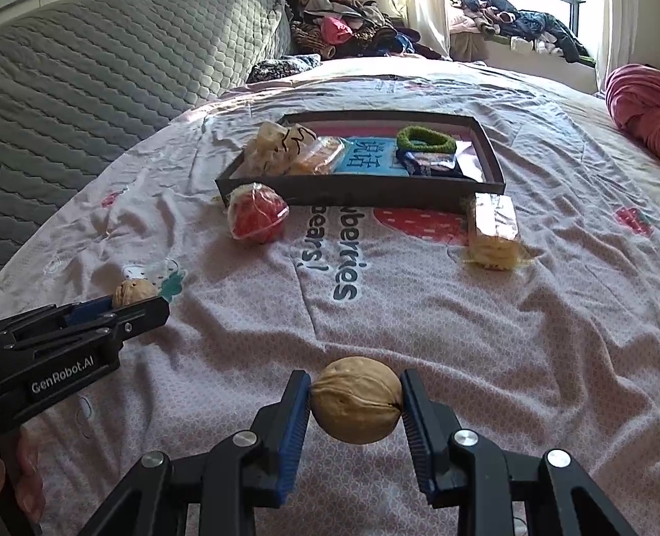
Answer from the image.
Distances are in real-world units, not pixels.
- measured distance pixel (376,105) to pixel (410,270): 45.1 centimeters.
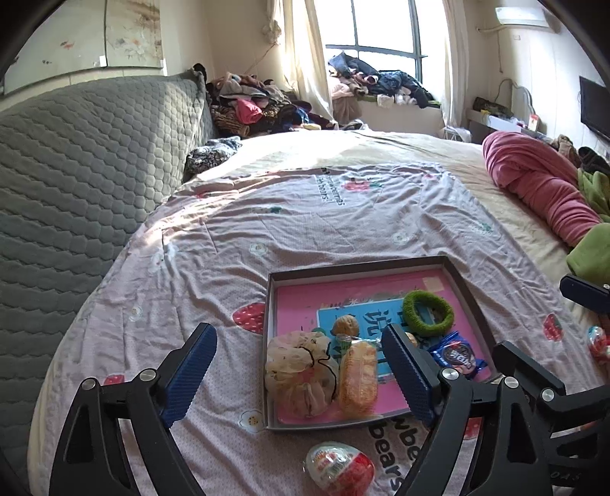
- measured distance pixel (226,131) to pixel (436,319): 159.3 centimeters.
